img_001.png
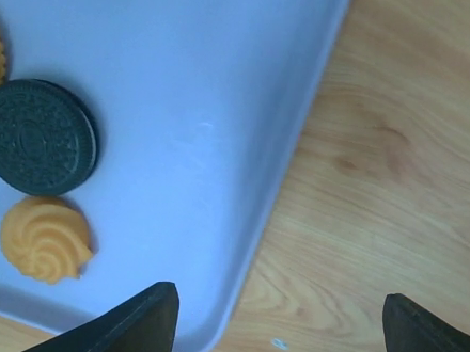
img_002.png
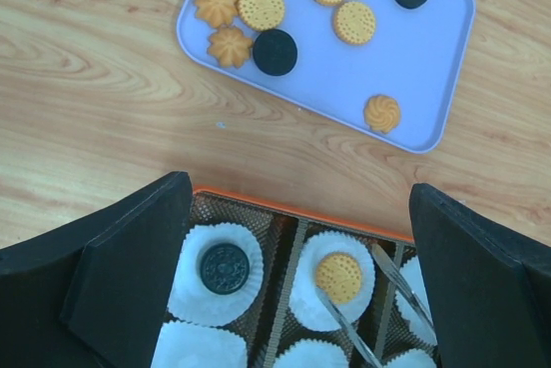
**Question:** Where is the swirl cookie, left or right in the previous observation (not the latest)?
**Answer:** Left.

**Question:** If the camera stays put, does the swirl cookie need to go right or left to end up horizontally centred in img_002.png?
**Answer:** Left.

